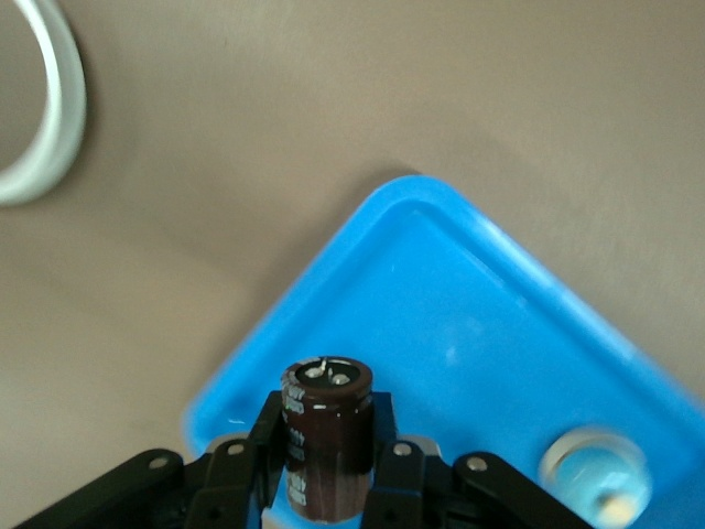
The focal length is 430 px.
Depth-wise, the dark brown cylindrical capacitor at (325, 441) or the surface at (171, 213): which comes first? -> The dark brown cylindrical capacitor at (325, 441).
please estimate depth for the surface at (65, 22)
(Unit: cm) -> Around 27.5 centimeters.
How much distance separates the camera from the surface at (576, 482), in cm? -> Around 28.6 centimeters.
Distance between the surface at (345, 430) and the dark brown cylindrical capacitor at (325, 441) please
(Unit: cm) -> Around 0.7 centimeters.
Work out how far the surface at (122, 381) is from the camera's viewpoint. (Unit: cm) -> Around 33.8 centimeters.
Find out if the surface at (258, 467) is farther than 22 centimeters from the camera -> No.
